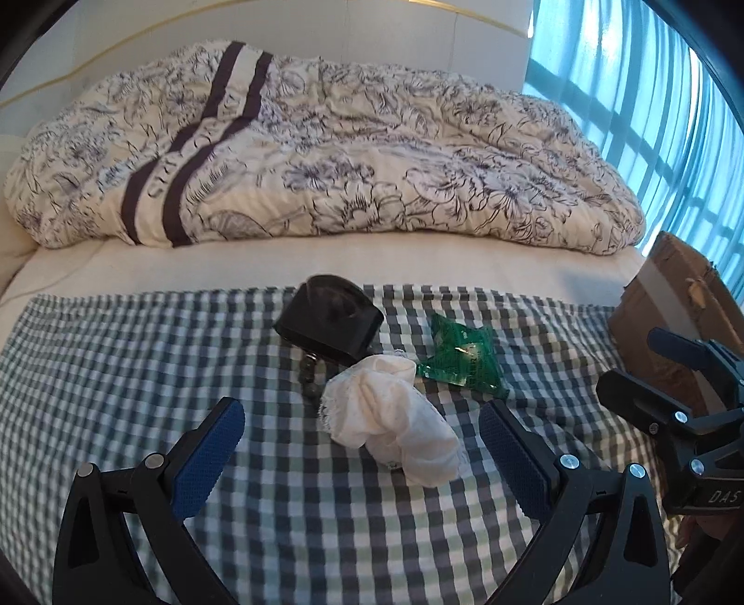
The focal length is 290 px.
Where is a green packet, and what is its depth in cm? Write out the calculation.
Location: (463, 360)
Edges: (460, 386), (477, 328)
Size in pixels = √((477 - 460)² + (386 - 328)²) = 60 px
Real size ≈ 4.5 cm
Depth = focal length · real size / size in pixels = 290 · 4.5 / 60 = 21.8 cm
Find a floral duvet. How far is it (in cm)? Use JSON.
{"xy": [218, 139], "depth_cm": 40.0}
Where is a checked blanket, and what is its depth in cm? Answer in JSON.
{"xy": [269, 545], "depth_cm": 12.4}
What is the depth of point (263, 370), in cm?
21.0
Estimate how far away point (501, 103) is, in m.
0.45
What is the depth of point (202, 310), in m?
0.25
